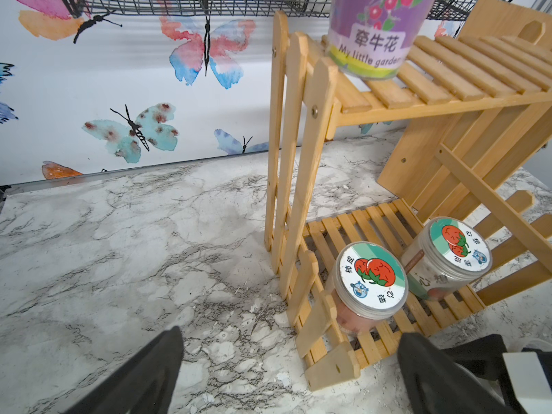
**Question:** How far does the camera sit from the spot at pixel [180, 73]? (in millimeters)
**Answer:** 405 millimeters

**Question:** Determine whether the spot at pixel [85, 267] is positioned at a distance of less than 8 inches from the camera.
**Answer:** Nope

